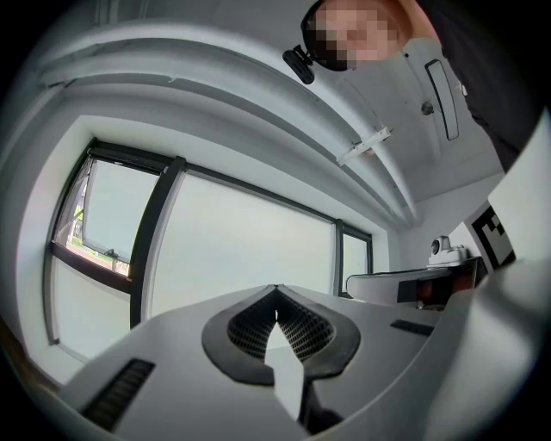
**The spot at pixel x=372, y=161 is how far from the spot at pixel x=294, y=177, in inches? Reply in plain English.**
A straight line from the spot at pixel x=294, y=177 to the spot at pixel x=372, y=161 would be 28.0 in long.

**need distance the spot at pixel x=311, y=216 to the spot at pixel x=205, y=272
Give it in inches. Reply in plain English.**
The spot at pixel x=311, y=216 and the spot at pixel x=205, y=272 sit about 40.9 in from each other.

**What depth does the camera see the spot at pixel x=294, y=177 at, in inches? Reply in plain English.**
From the lens, the spot at pixel x=294, y=177 is about 32.9 in away.

